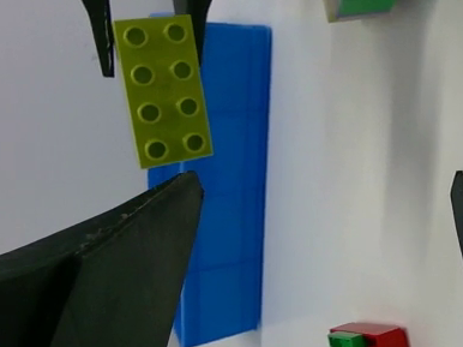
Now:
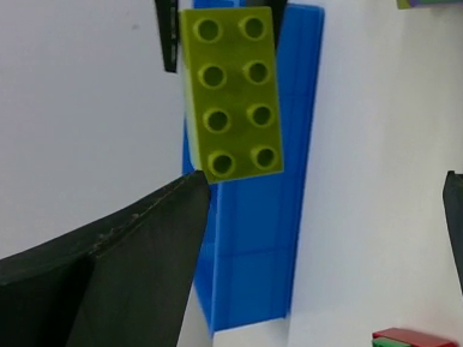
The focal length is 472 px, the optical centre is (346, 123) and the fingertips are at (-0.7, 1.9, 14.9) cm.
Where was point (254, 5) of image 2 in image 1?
[177, 14]
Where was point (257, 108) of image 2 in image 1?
[184, 100]
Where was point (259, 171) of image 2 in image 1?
[190, 154]
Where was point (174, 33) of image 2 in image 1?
[109, 42]
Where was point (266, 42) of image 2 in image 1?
[188, 44]
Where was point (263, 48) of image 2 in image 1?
[185, 49]
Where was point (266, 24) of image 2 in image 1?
[187, 29]
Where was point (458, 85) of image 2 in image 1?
[386, 88]
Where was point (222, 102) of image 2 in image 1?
[153, 97]
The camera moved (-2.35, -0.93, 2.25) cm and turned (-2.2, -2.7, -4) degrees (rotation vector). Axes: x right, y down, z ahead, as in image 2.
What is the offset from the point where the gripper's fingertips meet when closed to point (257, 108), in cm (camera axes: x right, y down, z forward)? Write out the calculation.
Same point in image 1: (184, 100)
Lens distortion: small
With the camera's turn undone = (184, 100) rotated by (2.2, 2.7, 4) degrees = (211, 72)
Shift in x = 211 - 257 = -46 px
Pixels from centre = 211 - 346 = -135 px
Depth = (focal length * move right - pixels from centre * move ahead) / shift = (472 * (-2.35) - (-135) * 2.25) / (-46) = (-1109.2 - (-303.75)) / (-46) = -805.45 / (-46) = 17.5 cm
Right of the camera = (x - centre x) * depth / focal length = (257 - 346) * 17.5 / 472 = -3.3 cm
Down from the camera = (y - centre y) * depth / focal length = (108 - 123) * 17.5 / 472 = -0.6 cm
From the fingertips = (right, down, depth) - fingertips = (-3.3, -0.6, 17.5) - (-0.7, 1.9, 14.9) = (-2.6, -2.5, 2.6) cm
Between the fingers? no
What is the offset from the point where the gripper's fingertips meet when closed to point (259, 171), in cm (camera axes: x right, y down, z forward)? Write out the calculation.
Same point in image 1: (190, 154)
Lens distortion: small
With the camera's turn undone = (190, 154) rotated by (2.2, 2.7, 4) degrees = (213, 126)
Shift in x = 213 - 259 = -46 px
Pixels from centre = 213 - 346 = -133 px
Depth = (focal length * move right - pixels from centre * move ahead) / shift = (472 * (-2.35) - (-133) * 2.25) / (-46) = (-1109.2 - (-299.25)) / (-46) = -809.95 / (-46) = 17.6 cm
Right of the camera = (x - centre x) * depth / focal length = (259 - 346) * 17.6 / 472 = -3.2 cm
Down from the camera = (y - centre y) * depth / focal length = (171 - 123) * 17.6 / 472 = 1.8 cm
From the fingertips = (right, down, depth) - fingertips = (-3.2, 1.8, 17.6) - (-0.7, 1.9, 14.9) = (-2.5, -0.1, 2.7) cm
Between the fingers? no
